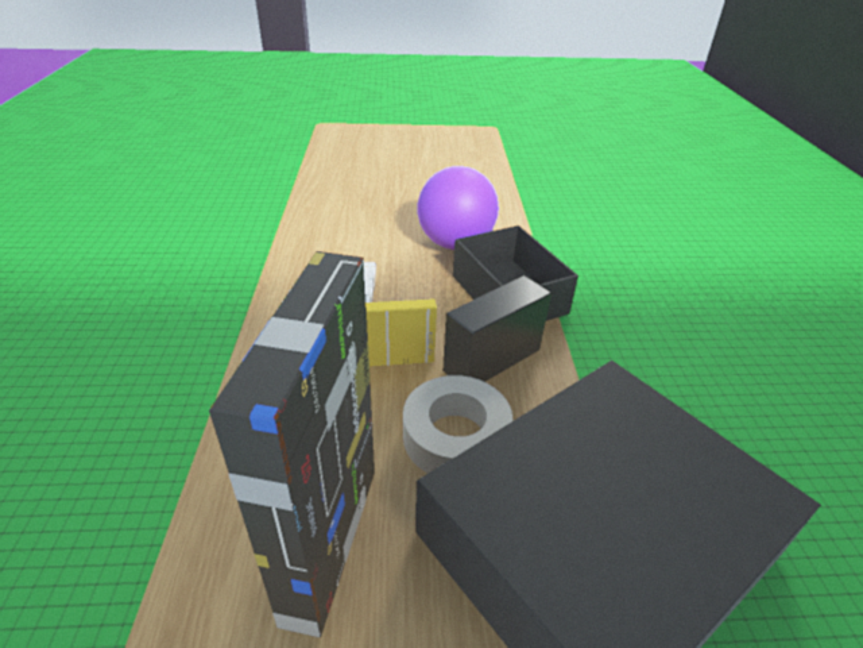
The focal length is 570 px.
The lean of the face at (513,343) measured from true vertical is 0 degrees.
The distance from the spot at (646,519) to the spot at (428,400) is 12.8 cm.
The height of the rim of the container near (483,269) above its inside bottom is 3.2 cm.
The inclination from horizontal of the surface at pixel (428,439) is 1 degree.
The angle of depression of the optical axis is 39 degrees.
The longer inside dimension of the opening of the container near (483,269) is 7.4 cm.
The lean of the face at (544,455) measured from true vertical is 90 degrees.
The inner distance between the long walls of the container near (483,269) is 5.3 cm.
